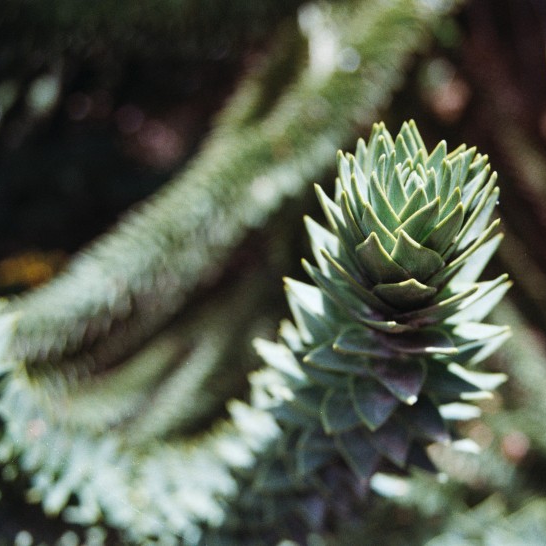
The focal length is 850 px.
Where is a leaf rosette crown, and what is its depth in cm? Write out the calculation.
Position in the image: (391, 307)
Opposite edges: (349, 466), (442, 142)
Size in the image = √((442 − 349)² + (466 − 142)²) = 337 px
Physical size ≈ 11.0 cm
Depth = focal length × physical size ÷ size in the image = 850 × 11.0 ÷ 337 = 27.7 cm
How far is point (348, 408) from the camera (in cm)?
28.7
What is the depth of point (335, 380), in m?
0.290
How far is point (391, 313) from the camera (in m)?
0.273
